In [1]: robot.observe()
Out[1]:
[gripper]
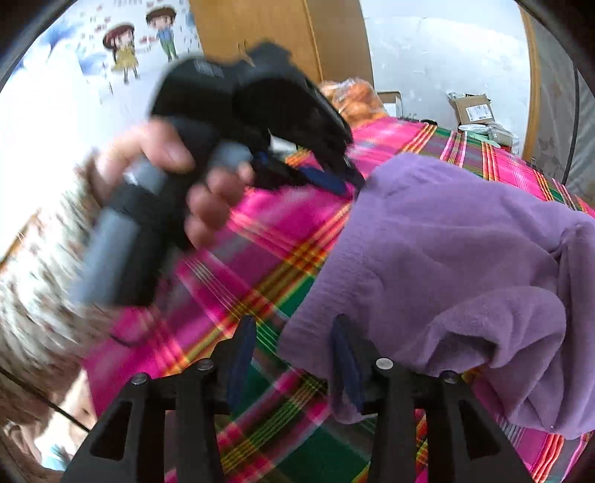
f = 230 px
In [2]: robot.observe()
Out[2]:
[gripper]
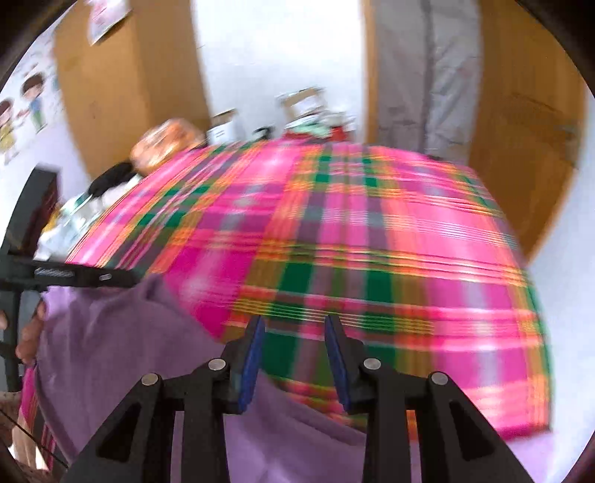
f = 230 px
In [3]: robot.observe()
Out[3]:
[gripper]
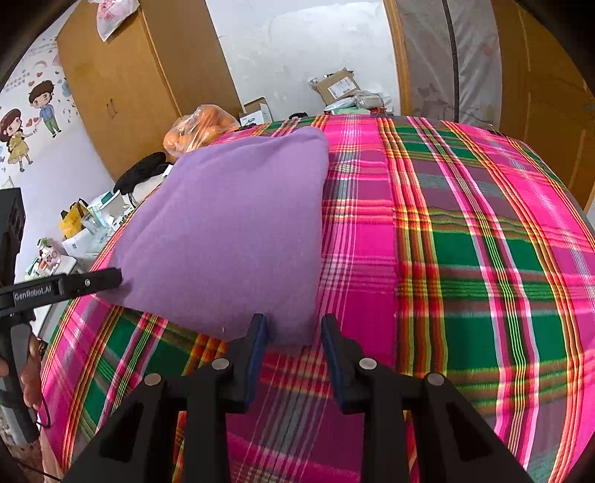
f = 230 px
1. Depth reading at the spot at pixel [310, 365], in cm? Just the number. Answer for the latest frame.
11.8
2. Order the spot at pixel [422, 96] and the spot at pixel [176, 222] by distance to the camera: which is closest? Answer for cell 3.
spot at pixel [176, 222]
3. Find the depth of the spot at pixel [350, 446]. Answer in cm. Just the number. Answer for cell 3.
8.3
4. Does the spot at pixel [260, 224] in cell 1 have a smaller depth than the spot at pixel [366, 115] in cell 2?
yep
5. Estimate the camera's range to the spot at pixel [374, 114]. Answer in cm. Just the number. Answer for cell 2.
103.6
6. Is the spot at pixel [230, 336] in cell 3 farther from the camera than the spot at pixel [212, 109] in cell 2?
nope
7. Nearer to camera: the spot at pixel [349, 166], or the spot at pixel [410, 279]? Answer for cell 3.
spot at pixel [410, 279]
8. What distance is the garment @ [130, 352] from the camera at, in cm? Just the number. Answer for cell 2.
14.7
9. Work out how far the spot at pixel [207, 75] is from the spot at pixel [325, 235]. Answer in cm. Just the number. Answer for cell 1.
15.9
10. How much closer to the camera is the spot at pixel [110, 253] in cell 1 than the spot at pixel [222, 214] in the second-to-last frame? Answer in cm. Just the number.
22.2
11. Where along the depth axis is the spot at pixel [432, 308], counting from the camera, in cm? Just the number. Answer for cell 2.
16.9
